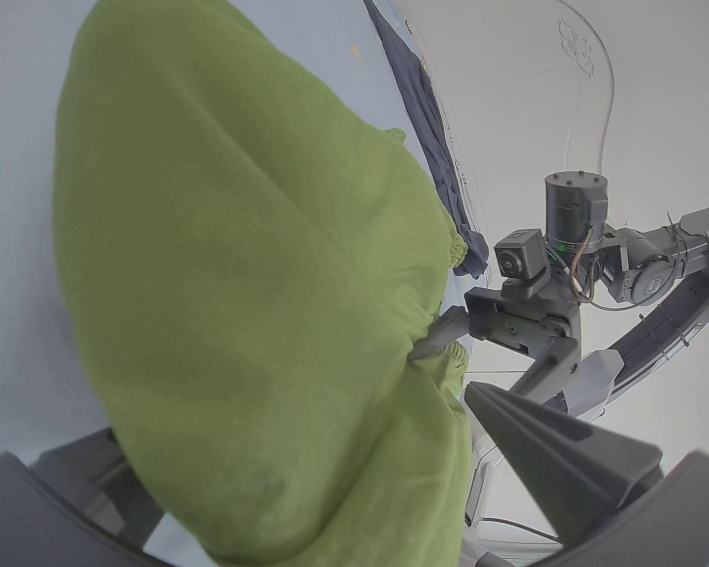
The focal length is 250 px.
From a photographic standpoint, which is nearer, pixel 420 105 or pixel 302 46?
pixel 302 46

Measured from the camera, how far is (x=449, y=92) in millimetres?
681

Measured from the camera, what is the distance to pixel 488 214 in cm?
74.6

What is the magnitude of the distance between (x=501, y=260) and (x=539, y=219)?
0.711 meters

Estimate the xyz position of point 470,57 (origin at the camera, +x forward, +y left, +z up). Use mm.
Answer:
(603, -407, 767)

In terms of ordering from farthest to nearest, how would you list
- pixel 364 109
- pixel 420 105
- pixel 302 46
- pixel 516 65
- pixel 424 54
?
pixel 424 54, pixel 516 65, pixel 420 105, pixel 364 109, pixel 302 46

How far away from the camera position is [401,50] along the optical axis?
0.406 metres

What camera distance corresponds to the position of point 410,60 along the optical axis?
0.451m

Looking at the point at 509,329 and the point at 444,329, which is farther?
the point at 444,329

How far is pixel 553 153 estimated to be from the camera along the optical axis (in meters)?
0.583

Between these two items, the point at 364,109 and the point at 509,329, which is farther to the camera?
the point at 364,109

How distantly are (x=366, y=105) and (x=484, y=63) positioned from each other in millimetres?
788

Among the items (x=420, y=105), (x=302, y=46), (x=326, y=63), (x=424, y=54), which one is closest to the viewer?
(x=302, y=46)

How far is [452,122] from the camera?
0.711 metres

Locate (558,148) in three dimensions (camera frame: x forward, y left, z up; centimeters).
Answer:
(57.0, -64.1, 40.3)

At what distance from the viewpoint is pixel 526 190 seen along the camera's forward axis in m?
0.663

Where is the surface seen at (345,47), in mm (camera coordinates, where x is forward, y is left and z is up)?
(206, 9, 262)

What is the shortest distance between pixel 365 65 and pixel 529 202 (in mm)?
693

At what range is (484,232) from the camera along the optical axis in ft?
2.527

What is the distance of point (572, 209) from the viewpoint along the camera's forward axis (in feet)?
0.507

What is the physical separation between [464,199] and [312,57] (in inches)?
27.06

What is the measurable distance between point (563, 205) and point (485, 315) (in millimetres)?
113

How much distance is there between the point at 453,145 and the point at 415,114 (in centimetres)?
45.6
